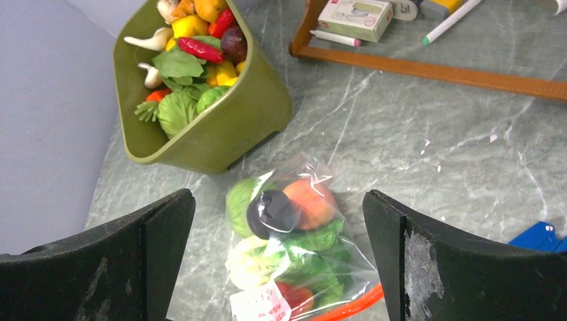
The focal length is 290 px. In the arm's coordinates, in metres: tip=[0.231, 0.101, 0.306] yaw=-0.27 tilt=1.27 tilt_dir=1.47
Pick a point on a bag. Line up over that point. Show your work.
Bag: pixel (301, 272)
Spot straight below the gripper: (388, 241)
Gap right in the image ≈ -0.088 m
Gap up in the image ≈ -0.039 m
Image right, in the arm's axes = (cos(yaw), sin(yaw)) = (cos(-0.27), sin(-0.27)) = (0.964, -0.267)
Image up, in the arm's axes = (-sin(yaw), cos(yaw)) = (0.267, 0.964)
Move = gap right × image right + gap up × image up = -0.088 × (0.964, -0.267) + (-0.039) × (0.267, 0.964) = (-0.095, -0.014) m
New position = tip + move = (0.231, 0.101) + (-0.095, -0.014) = (0.136, 0.087) m
Distance to move = √((-0.095)² + (-0.014)²) = 0.096 m
Lined up already (within 0.02 m)? 0.096 ≥ 0.02, so no
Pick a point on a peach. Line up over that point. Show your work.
Peach: pixel (311, 198)
Spot straight below the gripper: (388, 241)
Gap right in the image ≈ -0.081 m
Gap up in the image ≈ 0.053 m
Image right, in the arm's axes = (cos(yaw), sin(yaw)) = (cos(-0.27), sin(-0.27)) = (0.964, -0.267)
Image up, in the arm's axes = (-sin(yaw), cos(yaw)) = (0.267, 0.964)
Move = gap right × image right + gap up × image up = -0.081 × (0.964, -0.267) + 0.053 × (0.267, 0.964) = (-0.064, 0.073) m
New position = tip + move = (0.231, 0.101) + (-0.064, 0.073) = (0.167, 0.174) m
Distance to move = √((-0.064)² + 0.073²) = 0.097 m
Lined up already (within 0.02 m)? 0.097 ≥ 0.02, so no
